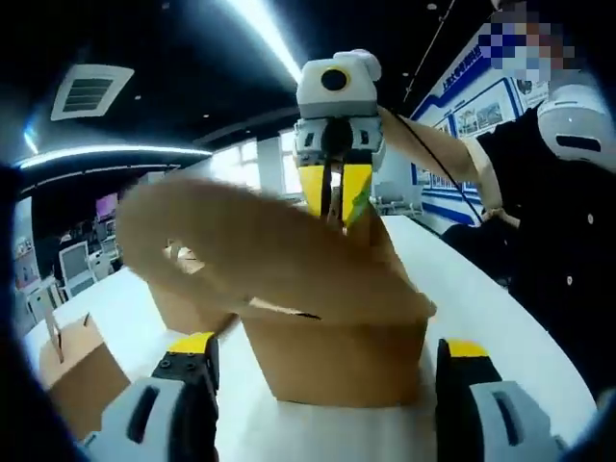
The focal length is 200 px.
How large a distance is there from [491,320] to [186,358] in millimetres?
267

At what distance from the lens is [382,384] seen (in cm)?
9.7

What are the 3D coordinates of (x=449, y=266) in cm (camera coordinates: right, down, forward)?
(22.1, 3.4, 30.8)

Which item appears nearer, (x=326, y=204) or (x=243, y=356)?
(x=326, y=204)

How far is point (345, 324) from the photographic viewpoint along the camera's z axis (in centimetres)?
8.6

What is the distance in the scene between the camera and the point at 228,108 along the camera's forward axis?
8.567 feet

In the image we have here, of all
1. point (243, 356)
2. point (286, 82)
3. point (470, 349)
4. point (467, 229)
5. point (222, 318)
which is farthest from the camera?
point (286, 82)

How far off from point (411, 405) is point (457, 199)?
2.734 metres

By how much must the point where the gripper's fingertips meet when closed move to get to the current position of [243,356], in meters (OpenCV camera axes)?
(-0.076, 0.058, 0.045)

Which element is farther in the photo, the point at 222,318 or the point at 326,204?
the point at 222,318

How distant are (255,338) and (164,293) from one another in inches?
6.70

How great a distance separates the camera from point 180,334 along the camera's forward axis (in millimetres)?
196

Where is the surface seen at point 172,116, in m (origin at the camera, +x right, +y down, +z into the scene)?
(-2.474, -2.139, 2.125)

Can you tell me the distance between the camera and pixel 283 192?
14.939ft

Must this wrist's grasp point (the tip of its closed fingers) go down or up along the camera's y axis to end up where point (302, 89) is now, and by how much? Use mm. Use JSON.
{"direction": "up", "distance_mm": 195}

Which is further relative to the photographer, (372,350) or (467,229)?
(467,229)

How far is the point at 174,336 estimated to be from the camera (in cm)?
19.1

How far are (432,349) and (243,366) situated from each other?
0.577 ft

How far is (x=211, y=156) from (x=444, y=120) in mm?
5382

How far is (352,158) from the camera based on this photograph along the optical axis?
142 mm

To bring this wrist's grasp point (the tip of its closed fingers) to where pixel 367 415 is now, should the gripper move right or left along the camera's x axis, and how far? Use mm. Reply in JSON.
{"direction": "right", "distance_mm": 33}

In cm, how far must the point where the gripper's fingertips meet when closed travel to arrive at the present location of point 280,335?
3.6

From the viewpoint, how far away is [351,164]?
139mm

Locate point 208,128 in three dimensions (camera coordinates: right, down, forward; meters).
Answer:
(-2.326, -2.399, 3.123)

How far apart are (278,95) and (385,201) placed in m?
2.801

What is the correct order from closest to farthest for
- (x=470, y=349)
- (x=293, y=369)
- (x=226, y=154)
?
(x=470, y=349) < (x=293, y=369) < (x=226, y=154)

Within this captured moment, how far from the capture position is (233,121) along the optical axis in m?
3.203
